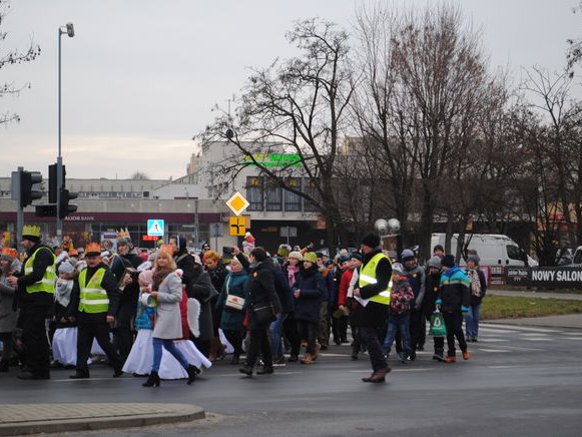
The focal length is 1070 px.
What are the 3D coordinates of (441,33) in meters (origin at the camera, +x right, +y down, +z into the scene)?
(5.77, -7.09, 40.93)

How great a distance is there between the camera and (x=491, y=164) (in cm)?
4489

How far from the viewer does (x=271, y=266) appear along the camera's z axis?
1558 cm

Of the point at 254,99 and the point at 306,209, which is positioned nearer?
the point at 254,99

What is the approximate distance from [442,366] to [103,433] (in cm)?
876

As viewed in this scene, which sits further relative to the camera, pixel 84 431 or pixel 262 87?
pixel 262 87

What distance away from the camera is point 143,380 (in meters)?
14.6

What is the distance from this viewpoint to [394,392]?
42.0ft

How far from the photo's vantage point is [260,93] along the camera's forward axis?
150 ft

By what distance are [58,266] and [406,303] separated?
583 cm

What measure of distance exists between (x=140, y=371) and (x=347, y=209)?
35085mm

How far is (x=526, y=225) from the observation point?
174 ft

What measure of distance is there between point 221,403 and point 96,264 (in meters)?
4.13

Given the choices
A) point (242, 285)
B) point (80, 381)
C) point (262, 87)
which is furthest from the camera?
point (262, 87)

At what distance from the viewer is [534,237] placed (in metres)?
55.2

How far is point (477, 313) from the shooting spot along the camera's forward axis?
74.2 ft

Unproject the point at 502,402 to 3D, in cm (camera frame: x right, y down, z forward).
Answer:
(231, 201, 1168)

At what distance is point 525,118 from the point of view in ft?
155

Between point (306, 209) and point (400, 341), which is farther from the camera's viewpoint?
point (306, 209)

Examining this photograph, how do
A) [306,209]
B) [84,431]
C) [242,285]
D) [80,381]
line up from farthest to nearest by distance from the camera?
[306,209], [242,285], [80,381], [84,431]

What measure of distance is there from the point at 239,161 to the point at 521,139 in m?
12.6

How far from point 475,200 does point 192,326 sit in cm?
3101

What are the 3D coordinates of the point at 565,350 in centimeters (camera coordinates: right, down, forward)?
(520, 249, 2022)
